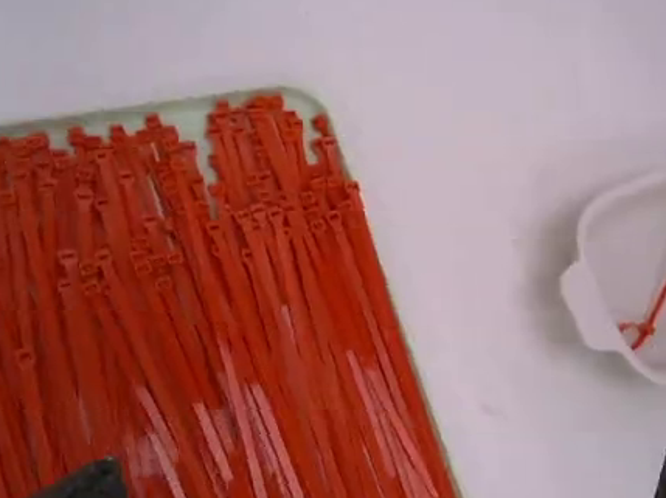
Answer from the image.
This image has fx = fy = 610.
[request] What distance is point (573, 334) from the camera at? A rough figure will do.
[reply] 41 centimetres
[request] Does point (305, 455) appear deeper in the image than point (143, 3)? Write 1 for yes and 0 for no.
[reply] 0
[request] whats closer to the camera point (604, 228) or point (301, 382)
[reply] Point (301, 382)
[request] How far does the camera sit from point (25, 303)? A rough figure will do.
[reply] 34 centimetres
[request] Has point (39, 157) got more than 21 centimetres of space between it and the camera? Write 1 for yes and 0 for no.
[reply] 1
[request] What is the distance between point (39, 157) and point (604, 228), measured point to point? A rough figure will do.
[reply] 38 centimetres
